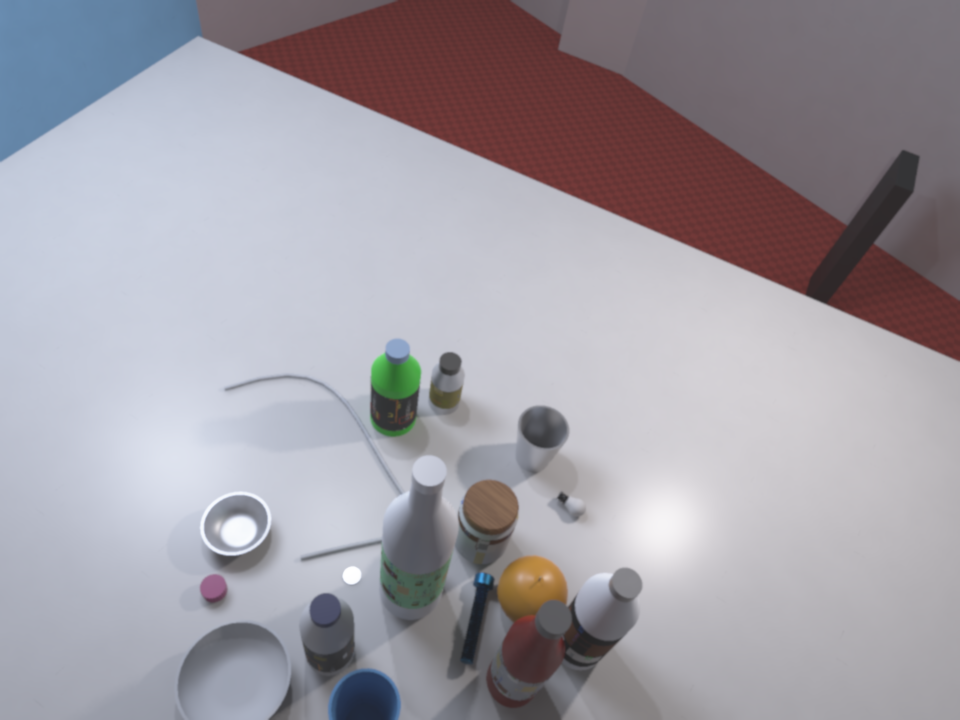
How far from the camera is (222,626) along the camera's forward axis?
79.3cm

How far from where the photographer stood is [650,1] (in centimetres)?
302.1

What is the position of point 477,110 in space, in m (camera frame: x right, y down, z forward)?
(-0.010, -1.031, 3.006)

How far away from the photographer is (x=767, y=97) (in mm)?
2854

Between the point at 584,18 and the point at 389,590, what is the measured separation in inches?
119.21

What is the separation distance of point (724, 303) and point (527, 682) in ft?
2.480

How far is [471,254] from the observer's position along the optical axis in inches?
48.18

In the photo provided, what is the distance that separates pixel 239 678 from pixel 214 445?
0.980ft

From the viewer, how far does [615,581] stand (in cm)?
70.2

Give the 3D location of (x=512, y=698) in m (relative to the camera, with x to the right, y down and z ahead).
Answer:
(0.035, 0.362, 0.777)

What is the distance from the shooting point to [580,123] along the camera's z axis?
9.995 feet

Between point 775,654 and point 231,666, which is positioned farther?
point 775,654

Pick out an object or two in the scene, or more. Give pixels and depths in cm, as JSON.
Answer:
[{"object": "bowl", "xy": [233, 673], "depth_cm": 79.2}, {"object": "bolt", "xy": [476, 616], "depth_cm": 84.8}]

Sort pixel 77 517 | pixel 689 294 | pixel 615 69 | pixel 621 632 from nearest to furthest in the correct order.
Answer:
pixel 621 632
pixel 77 517
pixel 689 294
pixel 615 69

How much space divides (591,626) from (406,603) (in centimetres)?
20.7

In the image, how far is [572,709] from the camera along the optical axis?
2.688ft

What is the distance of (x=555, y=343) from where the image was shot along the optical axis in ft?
3.716

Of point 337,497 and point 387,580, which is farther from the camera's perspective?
point 337,497
